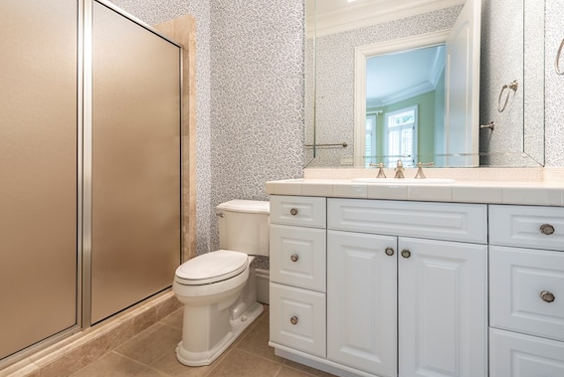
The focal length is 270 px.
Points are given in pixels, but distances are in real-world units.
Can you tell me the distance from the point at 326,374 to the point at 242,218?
0.92 m

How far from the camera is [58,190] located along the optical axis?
1.23 metres

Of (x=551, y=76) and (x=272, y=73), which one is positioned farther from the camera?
(x=272, y=73)

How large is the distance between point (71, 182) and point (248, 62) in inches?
52.6

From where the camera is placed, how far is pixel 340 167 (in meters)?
1.69

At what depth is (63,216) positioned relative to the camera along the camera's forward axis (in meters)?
1.25

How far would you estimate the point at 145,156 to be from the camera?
1634 mm

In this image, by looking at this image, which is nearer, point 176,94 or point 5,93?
point 5,93

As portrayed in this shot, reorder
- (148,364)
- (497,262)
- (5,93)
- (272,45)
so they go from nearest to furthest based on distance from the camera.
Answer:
1. (497,262)
2. (5,93)
3. (148,364)
4. (272,45)

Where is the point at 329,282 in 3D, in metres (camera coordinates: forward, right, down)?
(1.16, 0.20, 0.40)

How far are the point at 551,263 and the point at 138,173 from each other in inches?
74.2

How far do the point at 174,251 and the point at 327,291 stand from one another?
119cm

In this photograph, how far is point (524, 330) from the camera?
872 millimetres

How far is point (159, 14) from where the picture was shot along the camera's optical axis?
1894mm

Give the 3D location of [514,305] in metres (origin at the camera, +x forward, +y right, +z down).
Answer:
(0.88, 0.76, 0.38)

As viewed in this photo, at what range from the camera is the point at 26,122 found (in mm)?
1115

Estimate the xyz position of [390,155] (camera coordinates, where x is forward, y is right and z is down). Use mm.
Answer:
(1543, 630, -193)

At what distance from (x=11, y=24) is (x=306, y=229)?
4.86ft

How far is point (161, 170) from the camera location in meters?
1.75

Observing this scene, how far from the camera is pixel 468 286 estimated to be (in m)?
0.93

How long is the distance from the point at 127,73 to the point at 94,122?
370mm

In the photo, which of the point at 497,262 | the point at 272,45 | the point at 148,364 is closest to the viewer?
the point at 497,262

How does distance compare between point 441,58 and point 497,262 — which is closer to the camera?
point 497,262
